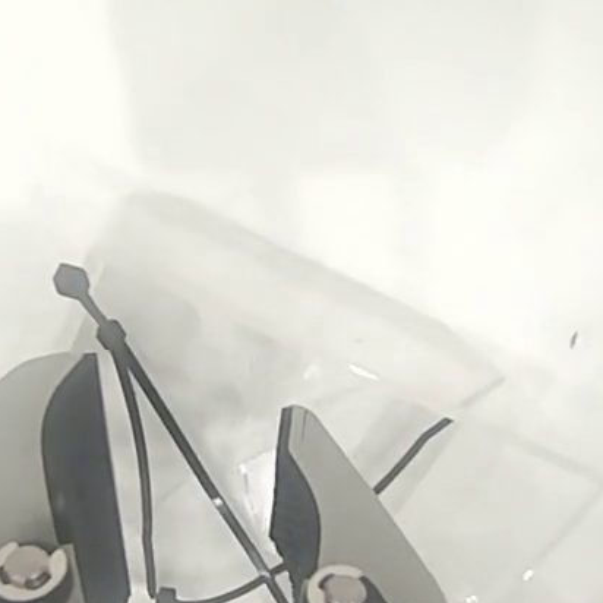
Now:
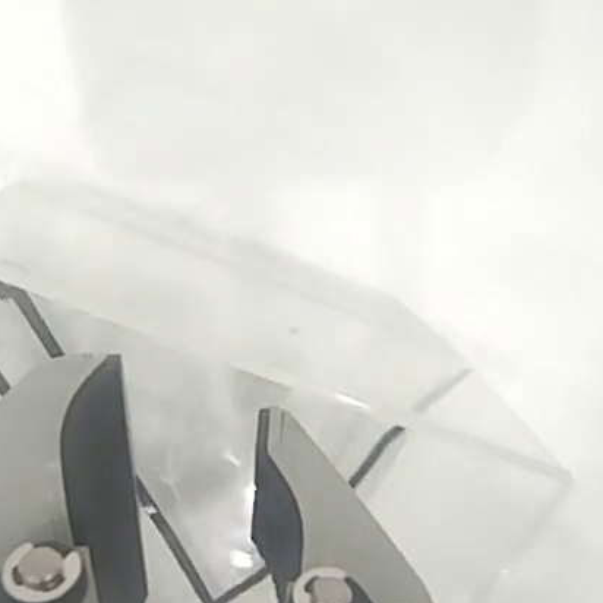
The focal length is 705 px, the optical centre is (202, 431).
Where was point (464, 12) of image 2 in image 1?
out of view
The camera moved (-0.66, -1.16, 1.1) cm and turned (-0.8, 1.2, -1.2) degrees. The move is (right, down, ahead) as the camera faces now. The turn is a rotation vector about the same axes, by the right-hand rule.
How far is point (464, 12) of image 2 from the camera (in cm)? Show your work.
In image 1: out of view, so can't triangulate
Estimated depth ≈ 10.8 cm
